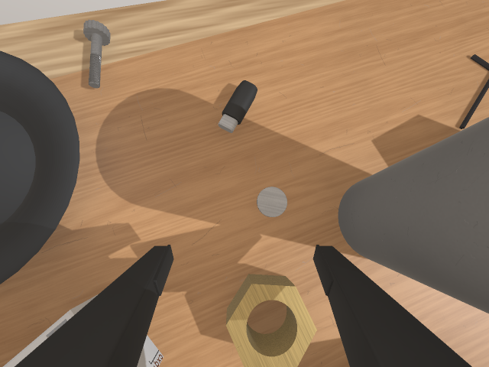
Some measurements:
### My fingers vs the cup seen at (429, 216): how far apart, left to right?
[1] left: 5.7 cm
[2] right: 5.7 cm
2

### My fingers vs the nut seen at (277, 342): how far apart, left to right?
right: 1.8 cm

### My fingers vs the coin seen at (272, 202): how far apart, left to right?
right: 1.8 cm

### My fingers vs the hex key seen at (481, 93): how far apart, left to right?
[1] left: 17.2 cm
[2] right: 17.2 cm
2

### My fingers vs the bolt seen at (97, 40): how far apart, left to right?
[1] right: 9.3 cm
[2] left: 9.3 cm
2

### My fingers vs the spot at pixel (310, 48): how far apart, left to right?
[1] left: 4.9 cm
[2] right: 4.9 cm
2

